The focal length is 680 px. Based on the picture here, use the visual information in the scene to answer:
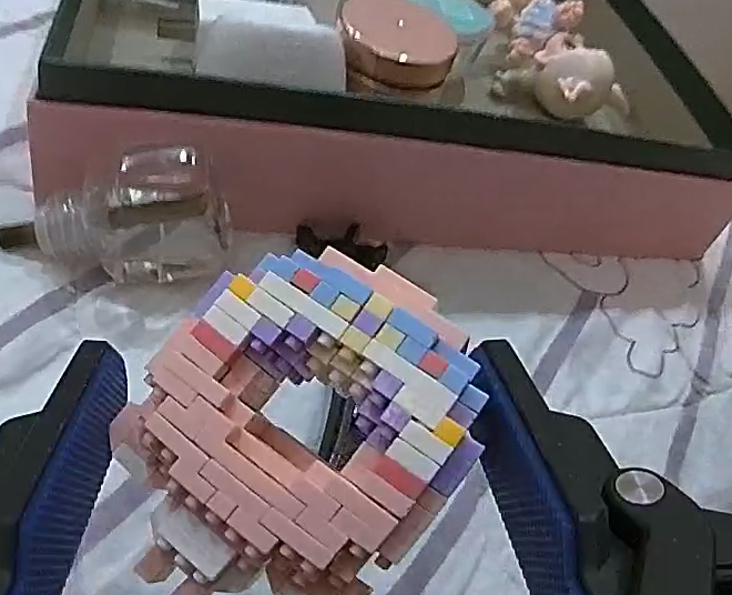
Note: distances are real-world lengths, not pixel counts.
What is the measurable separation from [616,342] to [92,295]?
0.594ft

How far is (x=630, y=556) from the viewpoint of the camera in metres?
0.07

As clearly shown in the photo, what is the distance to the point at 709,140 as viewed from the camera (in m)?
0.28

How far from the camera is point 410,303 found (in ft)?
0.35

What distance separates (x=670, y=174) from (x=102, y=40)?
23.4cm

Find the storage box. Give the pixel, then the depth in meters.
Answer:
[384, 185], 0.218 meters

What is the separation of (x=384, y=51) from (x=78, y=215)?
0.11 m

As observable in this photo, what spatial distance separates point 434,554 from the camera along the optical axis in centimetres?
17.4

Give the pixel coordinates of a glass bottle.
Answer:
(140, 213)

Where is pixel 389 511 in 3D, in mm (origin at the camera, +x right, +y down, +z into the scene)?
(4, 30, 94)

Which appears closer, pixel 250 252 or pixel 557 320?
pixel 250 252

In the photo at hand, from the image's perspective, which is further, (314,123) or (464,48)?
(464,48)

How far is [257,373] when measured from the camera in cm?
10.6

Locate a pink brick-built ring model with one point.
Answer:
(240,480)

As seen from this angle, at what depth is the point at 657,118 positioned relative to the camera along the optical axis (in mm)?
310

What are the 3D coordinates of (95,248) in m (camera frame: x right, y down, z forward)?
(-0.077, -0.013, 0.185)

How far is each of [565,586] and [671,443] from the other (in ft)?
0.56

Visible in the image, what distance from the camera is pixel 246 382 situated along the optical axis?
10.4cm

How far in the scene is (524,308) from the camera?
0.789 feet

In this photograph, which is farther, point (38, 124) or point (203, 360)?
point (38, 124)
